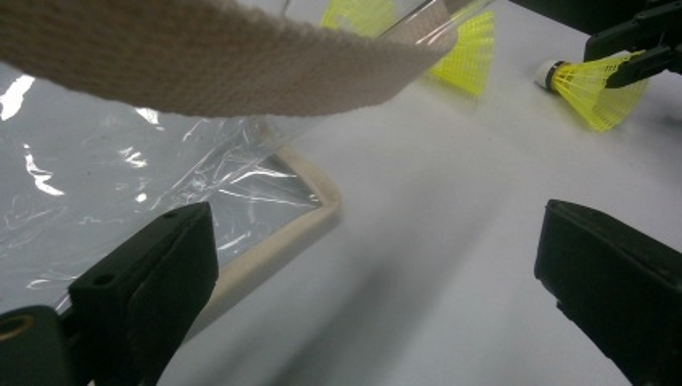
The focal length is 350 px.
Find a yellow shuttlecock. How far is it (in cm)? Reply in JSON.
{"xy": [602, 105], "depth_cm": 29.5}
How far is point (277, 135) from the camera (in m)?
0.199
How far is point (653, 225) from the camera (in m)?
0.229
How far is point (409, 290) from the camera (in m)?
0.159
